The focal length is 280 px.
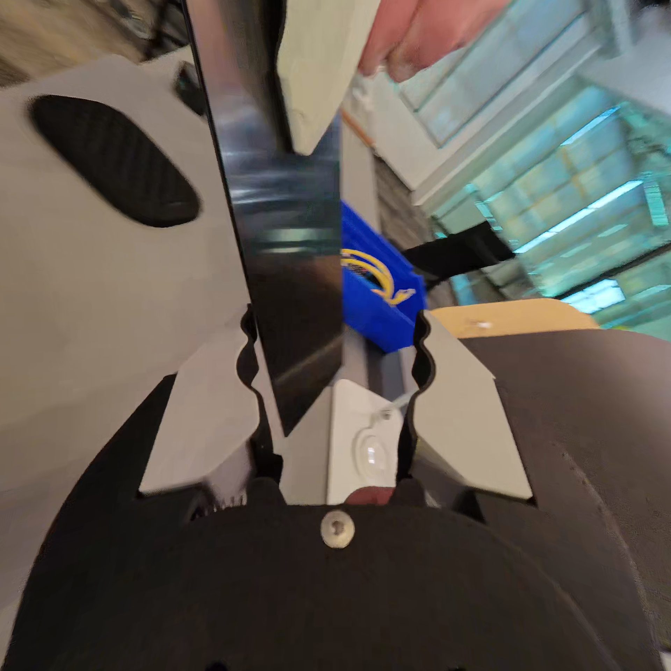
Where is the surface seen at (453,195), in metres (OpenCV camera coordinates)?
(1.996, -2.367, 4.749)

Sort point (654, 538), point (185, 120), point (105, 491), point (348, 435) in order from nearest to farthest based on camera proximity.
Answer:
point (105, 491) → point (654, 538) → point (348, 435) → point (185, 120)

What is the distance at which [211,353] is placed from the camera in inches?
3.86

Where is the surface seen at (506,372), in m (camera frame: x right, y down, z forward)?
(0.208, 0.045, 0.342)

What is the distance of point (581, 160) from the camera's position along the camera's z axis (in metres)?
4.584

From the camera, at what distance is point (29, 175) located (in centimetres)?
29.1

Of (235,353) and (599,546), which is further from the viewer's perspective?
(235,353)

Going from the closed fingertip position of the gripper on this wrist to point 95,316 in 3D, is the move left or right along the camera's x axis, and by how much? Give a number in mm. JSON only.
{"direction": "left", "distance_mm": 234}

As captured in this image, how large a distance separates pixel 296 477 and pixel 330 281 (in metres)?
0.282

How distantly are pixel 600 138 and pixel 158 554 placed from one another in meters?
6.679

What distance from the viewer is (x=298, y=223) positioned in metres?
0.113

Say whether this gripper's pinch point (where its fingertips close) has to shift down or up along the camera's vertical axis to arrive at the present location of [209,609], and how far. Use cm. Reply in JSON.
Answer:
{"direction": "down", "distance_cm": 5.4}

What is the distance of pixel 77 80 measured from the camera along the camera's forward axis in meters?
0.387

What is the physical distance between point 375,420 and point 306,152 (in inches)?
17.07

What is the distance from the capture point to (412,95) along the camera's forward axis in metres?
4.122

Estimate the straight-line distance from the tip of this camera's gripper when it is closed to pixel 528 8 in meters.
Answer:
5.680

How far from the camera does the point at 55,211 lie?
293 mm

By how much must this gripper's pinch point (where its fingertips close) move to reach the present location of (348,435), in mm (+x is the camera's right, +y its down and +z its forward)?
(19, 164, 267)

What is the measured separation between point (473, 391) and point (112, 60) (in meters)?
0.709

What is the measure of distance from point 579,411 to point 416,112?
5364mm

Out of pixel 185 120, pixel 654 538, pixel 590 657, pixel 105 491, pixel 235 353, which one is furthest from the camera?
pixel 185 120

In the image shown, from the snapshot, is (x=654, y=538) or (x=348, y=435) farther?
(x=348, y=435)

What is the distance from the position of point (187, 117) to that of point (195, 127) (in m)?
0.021

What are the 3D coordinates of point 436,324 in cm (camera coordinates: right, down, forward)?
(4.2, -0.5, 11.7)

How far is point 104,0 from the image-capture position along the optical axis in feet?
5.589

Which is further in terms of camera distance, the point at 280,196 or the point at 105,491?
the point at 280,196

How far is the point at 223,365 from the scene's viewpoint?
0.304 feet
